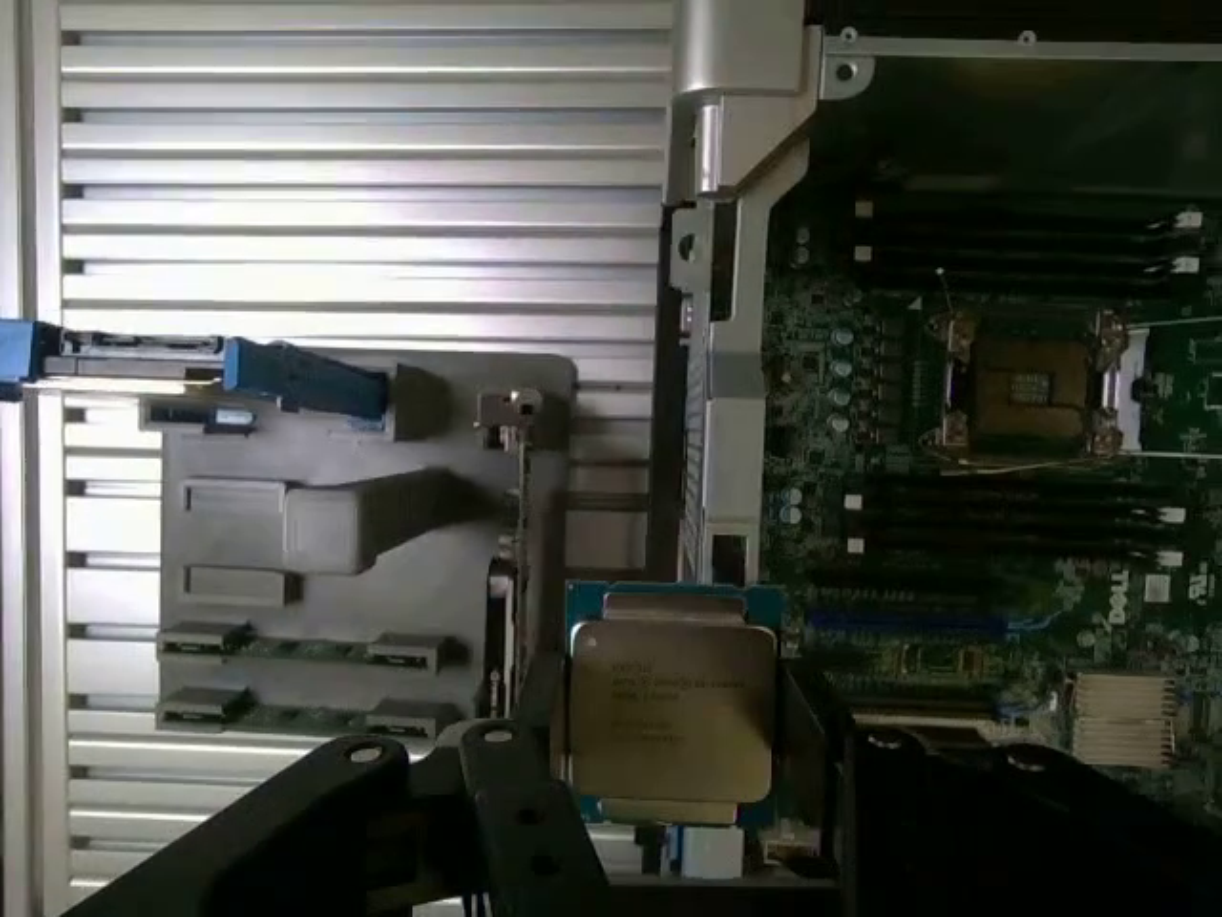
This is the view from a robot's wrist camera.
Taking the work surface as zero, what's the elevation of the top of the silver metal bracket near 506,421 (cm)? about 8.2 centimeters
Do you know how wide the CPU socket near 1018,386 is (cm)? about 7.8 centimeters
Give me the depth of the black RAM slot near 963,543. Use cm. about 36.5 centimeters
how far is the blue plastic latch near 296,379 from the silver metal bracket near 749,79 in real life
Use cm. about 17.8 centimeters
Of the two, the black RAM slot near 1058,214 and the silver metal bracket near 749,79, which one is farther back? the black RAM slot
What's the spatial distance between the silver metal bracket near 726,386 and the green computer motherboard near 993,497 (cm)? about 21.1 centimeters
